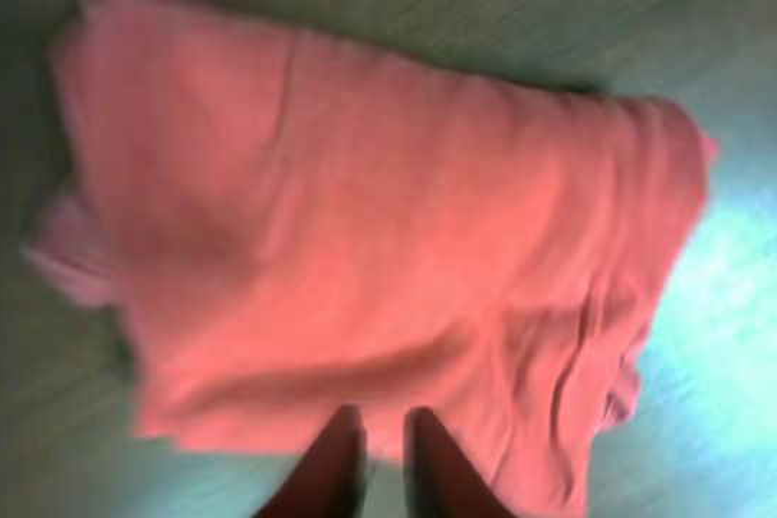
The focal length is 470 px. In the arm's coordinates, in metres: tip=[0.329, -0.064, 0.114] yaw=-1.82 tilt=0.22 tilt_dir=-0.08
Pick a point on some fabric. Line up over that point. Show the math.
Fabric: pixel (379, 229)
Where the gripper would land: (391, 311)
Offset right in the picture ≈ -0.004 m
Offset up in the picture ≈ 0.031 m
Picture right, in the arm's axes = (cos(yaw), sin(yaw)) = (cos(-1.82), sin(-1.82)) = (-0.247, -0.969)
Picture up, in the arm's axes = (-sin(yaw), cos(yaw)) = (0.969, -0.247)
Move = offset right × picture right + offset up × picture up = -0.004 × (-0.247, -0.969) + 0.031 × (0.969, -0.247) = (0.031, -0.004) m
Target = tip + move = (0.329, -0.064) + (0.031, -0.004) = (0.360, -0.068) m
Distance to move = √(0.031² + (-0.004)²) = 0.031 m
Lined up already (within 0.02 m)? 0.031 ≥ 0.02, so no
